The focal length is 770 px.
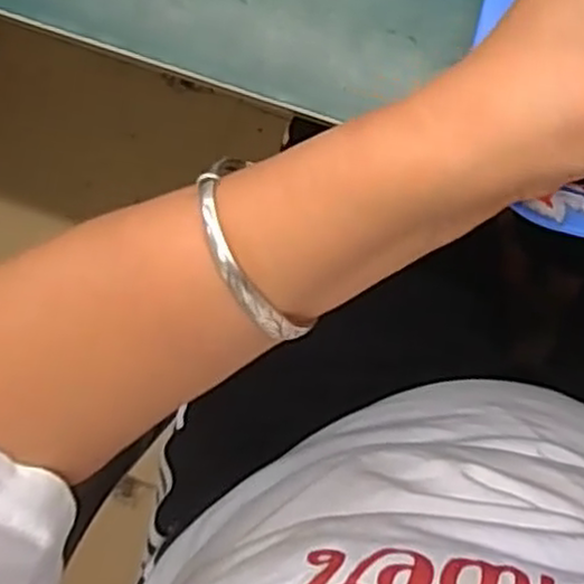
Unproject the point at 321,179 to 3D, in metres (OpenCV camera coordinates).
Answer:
(0.009, -0.034, 0.226)

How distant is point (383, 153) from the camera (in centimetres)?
21.7

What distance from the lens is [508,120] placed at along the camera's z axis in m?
0.201

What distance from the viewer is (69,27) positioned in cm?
32.5

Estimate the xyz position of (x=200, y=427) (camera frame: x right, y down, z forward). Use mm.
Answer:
(-55, 84, 564)

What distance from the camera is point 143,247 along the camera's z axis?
25.3 centimetres

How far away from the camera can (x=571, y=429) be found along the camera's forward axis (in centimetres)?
45.8

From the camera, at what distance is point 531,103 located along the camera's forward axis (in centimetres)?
19.8

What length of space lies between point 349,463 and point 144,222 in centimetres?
20.3

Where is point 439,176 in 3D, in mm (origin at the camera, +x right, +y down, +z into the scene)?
(42, -33, 214)

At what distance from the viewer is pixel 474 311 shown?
23.51 inches

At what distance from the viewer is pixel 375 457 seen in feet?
1.361

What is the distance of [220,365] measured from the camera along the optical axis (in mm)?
279
